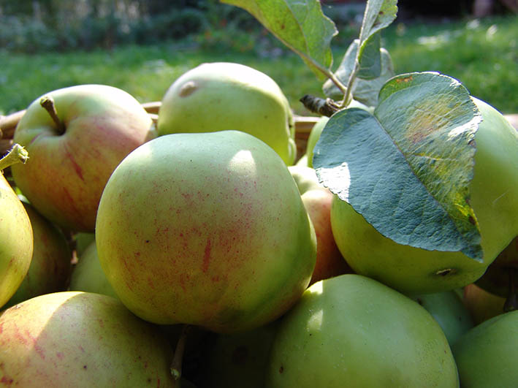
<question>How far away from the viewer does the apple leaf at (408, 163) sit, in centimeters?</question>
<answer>24.8cm</answer>
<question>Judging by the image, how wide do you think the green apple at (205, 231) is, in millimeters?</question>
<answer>73mm</answer>
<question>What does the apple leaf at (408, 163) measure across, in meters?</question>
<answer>0.055m</answer>
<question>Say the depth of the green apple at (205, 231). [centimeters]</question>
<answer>23.2cm</answer>
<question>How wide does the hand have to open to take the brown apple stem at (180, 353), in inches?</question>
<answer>0.1in</answer>
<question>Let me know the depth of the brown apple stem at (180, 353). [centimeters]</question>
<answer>25.1cm</answer>
